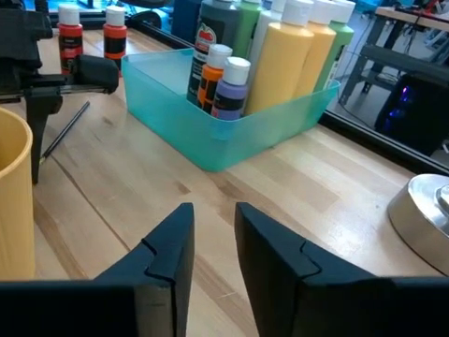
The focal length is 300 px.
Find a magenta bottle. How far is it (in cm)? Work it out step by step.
Pixel: (232, 88)
Endpoints: (217, 85), (247, 91)
Size in the image = sqrt((247 - 217)**2 + (91 - 85)**2) = 31 px
Real size ~ 3.2 cm
Distance from the camera = focal length * real size / size in the image = 300 * 3.2 / 31 = 31.0 cm
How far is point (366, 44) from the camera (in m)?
2.62
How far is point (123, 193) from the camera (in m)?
0.28
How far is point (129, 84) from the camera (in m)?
0.37
